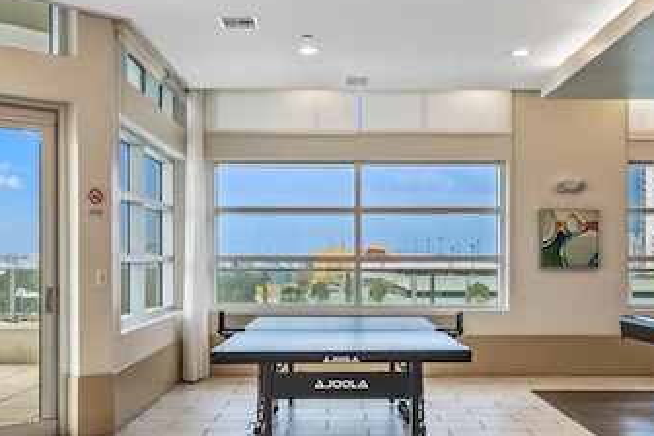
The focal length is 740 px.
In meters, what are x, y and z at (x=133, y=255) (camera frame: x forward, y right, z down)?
(6.66, -1.73, 0.35)

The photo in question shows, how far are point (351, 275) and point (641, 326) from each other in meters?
3.53

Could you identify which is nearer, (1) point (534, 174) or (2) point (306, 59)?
(2) point (306, 59)

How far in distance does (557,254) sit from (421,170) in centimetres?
176

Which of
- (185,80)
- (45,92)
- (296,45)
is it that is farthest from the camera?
(185,80)

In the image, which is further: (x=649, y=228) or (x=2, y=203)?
(x=649, y=228)

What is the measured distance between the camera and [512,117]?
322 inches

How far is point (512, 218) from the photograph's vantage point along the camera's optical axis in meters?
8.12

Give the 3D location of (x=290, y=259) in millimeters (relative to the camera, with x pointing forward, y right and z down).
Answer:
(8361, -403, 479)

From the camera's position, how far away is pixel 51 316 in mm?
5448

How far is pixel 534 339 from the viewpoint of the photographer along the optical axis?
8.06 m

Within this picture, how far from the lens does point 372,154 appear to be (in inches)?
326

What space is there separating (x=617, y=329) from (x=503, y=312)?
1243mm

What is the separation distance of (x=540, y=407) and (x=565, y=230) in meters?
2.36

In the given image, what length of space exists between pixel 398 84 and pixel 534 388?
340 centimetres

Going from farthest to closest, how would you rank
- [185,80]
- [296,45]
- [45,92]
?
1. [185,80]
2. [296,45]
3. [45,92]

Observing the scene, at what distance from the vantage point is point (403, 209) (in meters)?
8.32

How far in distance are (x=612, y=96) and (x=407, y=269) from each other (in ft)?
9.11

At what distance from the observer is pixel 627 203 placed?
8.18 metres

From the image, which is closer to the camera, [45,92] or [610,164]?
[45,92]

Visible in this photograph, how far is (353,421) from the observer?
608cm

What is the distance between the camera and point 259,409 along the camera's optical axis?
16.1ft

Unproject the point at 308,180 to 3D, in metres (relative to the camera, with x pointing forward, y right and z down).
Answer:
(8.43, -0.21, -0.42)
